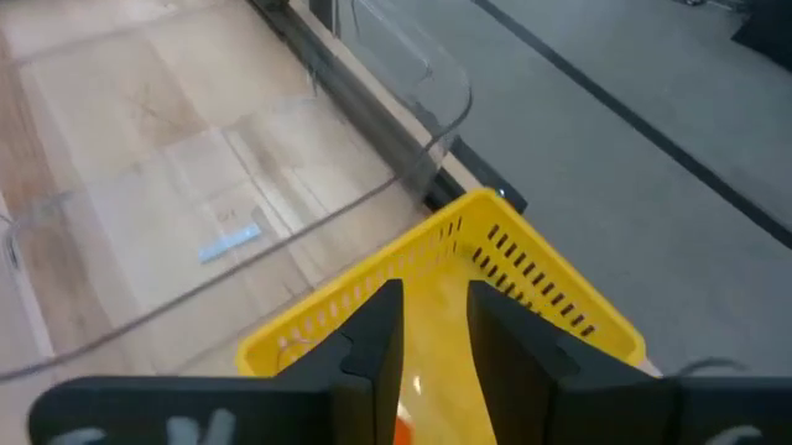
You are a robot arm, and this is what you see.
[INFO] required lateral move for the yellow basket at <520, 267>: right
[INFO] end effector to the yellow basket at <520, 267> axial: 104 mm
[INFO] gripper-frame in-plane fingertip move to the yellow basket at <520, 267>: 55 mm right, then 43 mm down
